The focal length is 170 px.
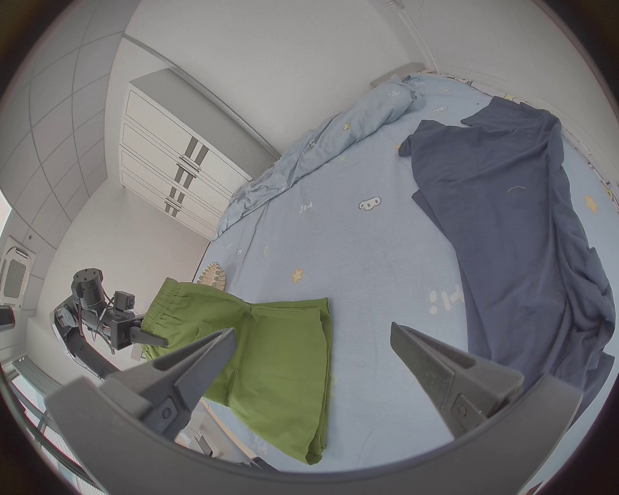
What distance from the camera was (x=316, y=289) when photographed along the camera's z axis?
339 mm

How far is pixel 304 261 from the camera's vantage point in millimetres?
409

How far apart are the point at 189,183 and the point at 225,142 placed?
0.651m

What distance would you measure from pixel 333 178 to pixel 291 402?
1.926ft

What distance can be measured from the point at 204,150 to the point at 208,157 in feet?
0.253

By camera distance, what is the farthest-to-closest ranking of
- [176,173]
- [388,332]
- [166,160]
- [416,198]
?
1. [176,173]
2. [166,160]
3. [416,198]
4. [388,332]

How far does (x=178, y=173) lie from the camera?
1396 millimetres

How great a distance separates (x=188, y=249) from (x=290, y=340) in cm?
287.5

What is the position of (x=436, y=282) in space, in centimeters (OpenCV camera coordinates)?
(17.9, 4.8, 19.7)

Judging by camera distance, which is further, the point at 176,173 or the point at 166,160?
the point at 176,173

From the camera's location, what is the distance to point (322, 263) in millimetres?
367

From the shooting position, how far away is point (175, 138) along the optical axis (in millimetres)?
1051

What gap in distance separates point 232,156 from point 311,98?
0.863m

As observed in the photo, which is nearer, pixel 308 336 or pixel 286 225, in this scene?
pixel 308 336

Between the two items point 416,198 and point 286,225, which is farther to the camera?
point 286,225

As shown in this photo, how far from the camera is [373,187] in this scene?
1.238 feet

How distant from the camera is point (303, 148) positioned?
71.5 centimetres

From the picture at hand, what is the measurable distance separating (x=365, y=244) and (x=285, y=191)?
549 mm

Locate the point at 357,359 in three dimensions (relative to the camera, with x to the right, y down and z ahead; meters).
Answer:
(0.072, 0.165, 0.216)

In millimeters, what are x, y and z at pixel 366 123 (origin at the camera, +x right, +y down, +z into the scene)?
(209, -449, 500)

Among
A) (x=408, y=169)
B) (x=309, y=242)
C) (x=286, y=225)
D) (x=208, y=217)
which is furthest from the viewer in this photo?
(x=208, y=217)

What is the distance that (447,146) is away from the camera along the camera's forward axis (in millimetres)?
256

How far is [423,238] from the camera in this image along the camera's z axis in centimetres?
24.1
